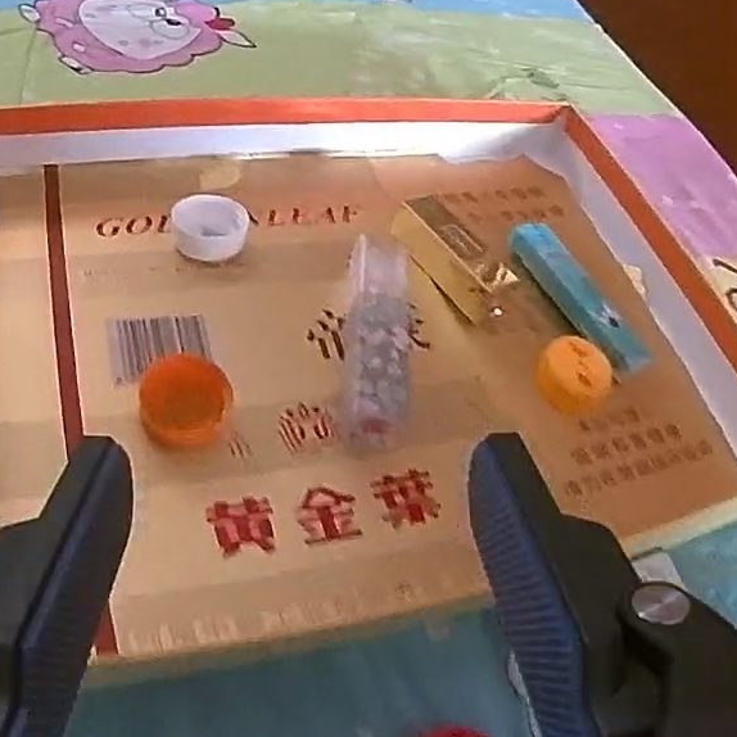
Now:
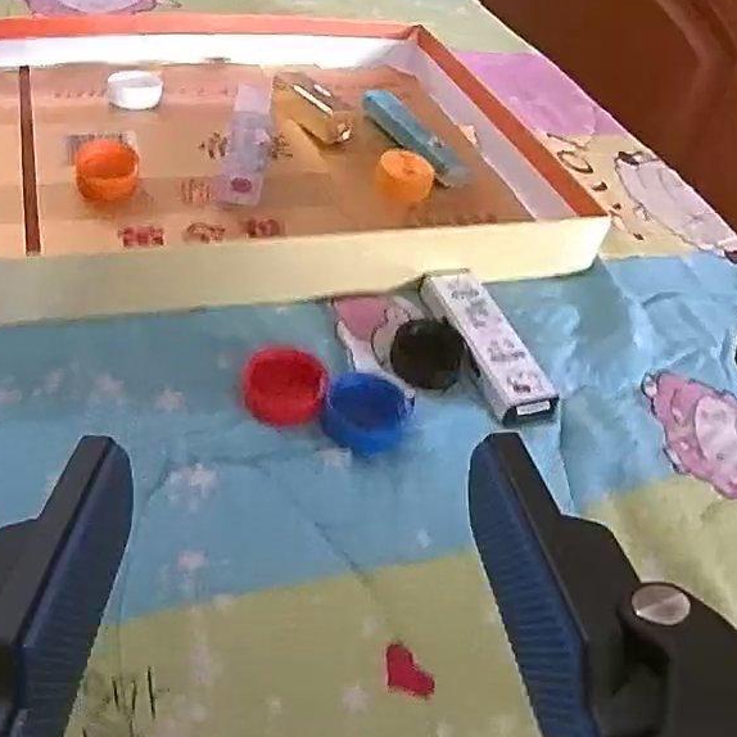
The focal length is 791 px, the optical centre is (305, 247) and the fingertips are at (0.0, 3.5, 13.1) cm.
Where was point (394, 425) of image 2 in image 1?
out of view
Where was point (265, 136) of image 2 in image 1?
[407, 344]
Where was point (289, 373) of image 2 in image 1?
out of view
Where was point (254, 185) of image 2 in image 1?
[395, 429]
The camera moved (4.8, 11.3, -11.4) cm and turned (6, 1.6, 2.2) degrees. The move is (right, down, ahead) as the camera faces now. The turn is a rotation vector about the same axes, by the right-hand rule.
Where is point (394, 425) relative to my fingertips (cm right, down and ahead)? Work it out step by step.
Same point in image 1: out of view, so can't triangulate
Depth ≈ 26.8 cm
Right of the camera ≈ 3.1 cm
Down from the camera ≈ 6.2 cm
Offset = (right, down, depth) − fingertips = (3.1, 6.2, 26.8) − (0.0, 3.5, 13.1) = (3.1, 2.7, 13.7) cm
Between the fingers? no
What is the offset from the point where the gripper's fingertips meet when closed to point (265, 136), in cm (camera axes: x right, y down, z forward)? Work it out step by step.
Same point in image 1: (407, 344)
Lens distortion: small
Without the rotation = (407, 344) rotated by (-6, -1.6, -2.2) degrees = (392, 425)
Shift in y = 425 − 136 = 289 px
Pixels from centre = 425 − 247 = 178 px
Depth = (focal length × move down − pixels from centre × move ahead) / shift = (791 × 11.3 − 178 × (-11.4)) / 289 = (8938.3 − (-2029.2)) / 289 = 10967.5 / 289 = 37.9 cm
Right of the camera = (x − centre x) × depth / focal length = (265 − 305) × 37.9 / 791 = -1.9 cm
Down from the camera = (y − centre y) × depth / focal length = (136 − 247) × 37.9 / 791 = -5.3 cm
Offset = (right, down, depth) − fingertips = (-1.9, -5.3, 37.9) − (0.0, 3.5, 13.1) = (-1.9, -8.8, 24.8) cm
Between the fingers? no
